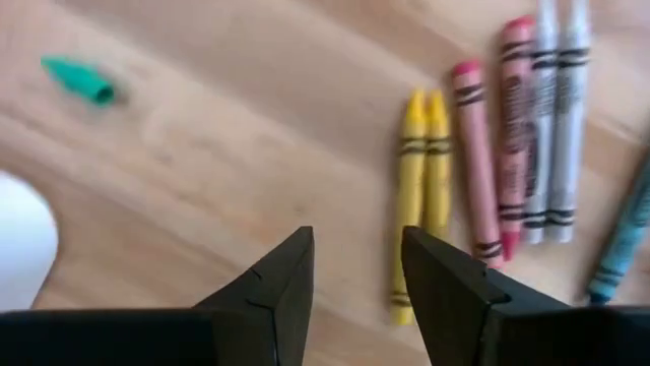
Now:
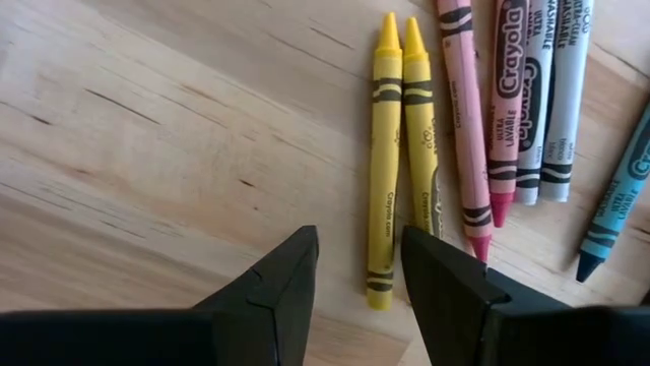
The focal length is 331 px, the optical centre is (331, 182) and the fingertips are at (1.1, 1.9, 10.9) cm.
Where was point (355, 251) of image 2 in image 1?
[383, 273]
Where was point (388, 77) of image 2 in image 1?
[414, 136]
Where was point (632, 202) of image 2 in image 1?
[634, 247]
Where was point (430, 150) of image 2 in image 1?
[446, 192]
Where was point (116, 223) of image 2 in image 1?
[203, 235]
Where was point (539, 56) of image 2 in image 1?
[536, 122]
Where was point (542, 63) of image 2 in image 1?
[539, 127]
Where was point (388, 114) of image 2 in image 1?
[413, 164]
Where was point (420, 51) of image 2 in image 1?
[441, 115]
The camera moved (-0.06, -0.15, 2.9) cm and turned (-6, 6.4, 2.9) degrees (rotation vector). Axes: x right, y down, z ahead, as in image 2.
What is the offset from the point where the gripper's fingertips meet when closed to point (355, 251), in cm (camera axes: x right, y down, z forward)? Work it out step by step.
Same point in image 1: (383, 273)
Lens distortion: small
Corrected for the turn = (383, 273) rotated by (6, -6.4, -2.9) degrees = (348, 234)
Parallax in y = 234 - 251 = -17 px
Pixels from centre = 234 - 182 = 52 px
Depth = (focal length × move down - pixels from centre × move ahead) / parallax = (331 × (-0.15) - 52 × 2.9) / (-17) = (-49.65 - 150.8) / (-17) = -200.45 / (-17) = 11.8 cm
Right of the camera = (x - centre x) × depth / focal length = (355 - 331) × 11.8 / 331 = 0.9 cm
Down from the camera = (y - centre y) × depth / focal length = (251 - 182) × 11.8 / 331 = 2.5 cm
Offset = (right, down, depth) - fingertips = (0.9, 2.5, 11.8) - (1.1, 1.9, 10.9) = (-0.2, 0.6, 0.9) cm
Between the fingers? maybe
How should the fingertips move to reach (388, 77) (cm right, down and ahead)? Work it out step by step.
Same point in image 1: (414, 136)
Lens distortion: small
Corrected for the turn = (414, 136) rotated by (6, -6.4, -2.9) degrees = (374, 98)
Parallax in y = 98 - 77 = 21 px
Pixels from centre = 98 - 182 = -84 px
Depth = (focal length × move down - pixels from centre × move ahead) / parallax = (331 × (-0.15) - (-84) × 2.9) / 21 = (-49.65 - (-243.6)) / 21 = 193.95 / 21 = 9.2 cm
Right of the camera = (x - centre x) × depth / focal length = (388 - 331) × 9.2 / 331 = 1.6 cm
Down from the camera = (y - centre y) × depth / focal length = (77 - 182) × 9.2 / 331 = -2.9 cm
Offset = (right, down, depth) - fingertips = (1.6, -2.9, 9.2) - (1.1, 1.9, 10.9) = (0.5, -4.8, -1.7) cm
Between the fingers? no
